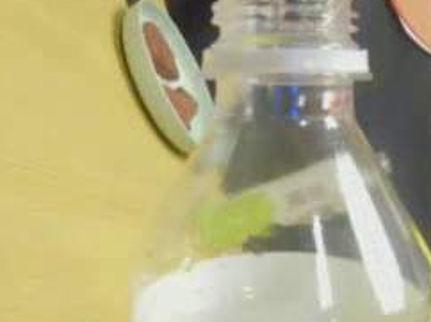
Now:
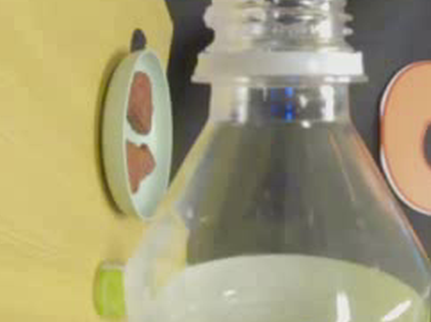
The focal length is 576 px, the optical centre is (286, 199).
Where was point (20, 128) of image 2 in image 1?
[54, 92]
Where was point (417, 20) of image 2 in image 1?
out of view
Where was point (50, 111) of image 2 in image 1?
[77, 73]
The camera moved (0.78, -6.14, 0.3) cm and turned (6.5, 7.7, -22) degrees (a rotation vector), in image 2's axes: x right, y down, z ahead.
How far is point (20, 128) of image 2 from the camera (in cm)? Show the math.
In image 1: (54, 92)
Lens distortion: too large to triangulate
Depth by eye ≈ 40.3 cm
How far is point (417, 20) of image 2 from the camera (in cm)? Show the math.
In image 1: out of view, so can't triangulate
Depth by eye ≈ 94.0 cm
